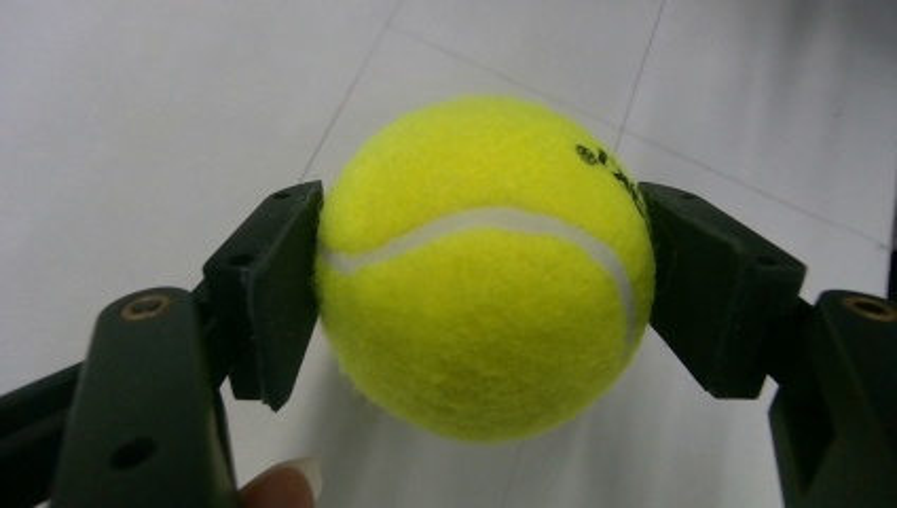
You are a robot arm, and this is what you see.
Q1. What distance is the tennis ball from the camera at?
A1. 7.6 centimeters

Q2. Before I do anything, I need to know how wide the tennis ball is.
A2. 6.6 centimeters

